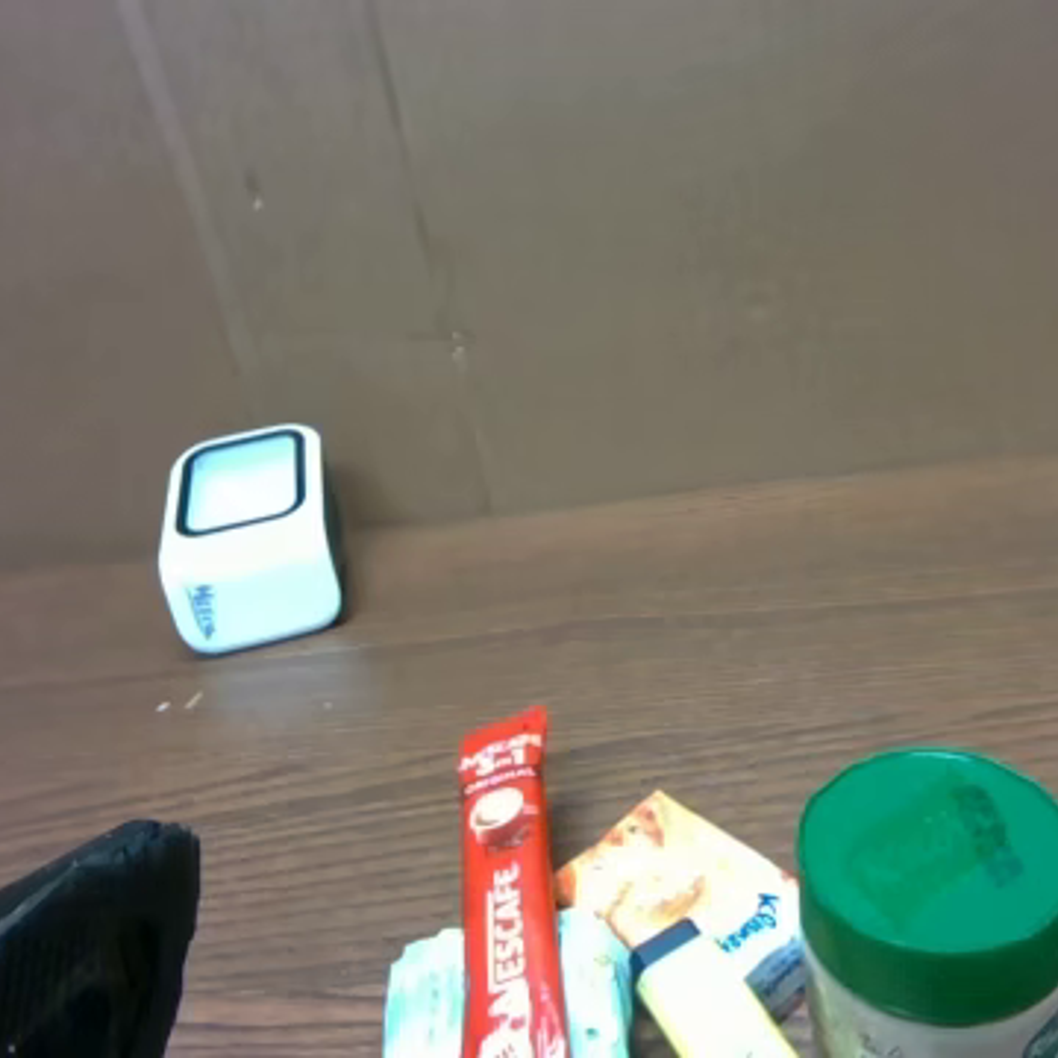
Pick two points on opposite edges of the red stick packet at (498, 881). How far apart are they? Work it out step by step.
Real size: about 2.7 cm
Edges: (463, 882), (552, 881)
Size in pixels = sqrt((552 - 463)^2 + (882 - 881)^2) = 89 px
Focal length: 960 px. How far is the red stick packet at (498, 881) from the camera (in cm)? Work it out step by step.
Distance from the camera = focal length * real size / size in pixels = 960 * 2.7 / 89 = 29.1 cm
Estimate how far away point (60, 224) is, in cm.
58.9
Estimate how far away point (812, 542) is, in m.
0.542
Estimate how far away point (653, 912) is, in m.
0.290
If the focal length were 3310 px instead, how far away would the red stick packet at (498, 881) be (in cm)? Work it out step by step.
Distance from the camera = focal length * real size / size in pixels = 3310 * 2.7 / 89 = 100.4 cm
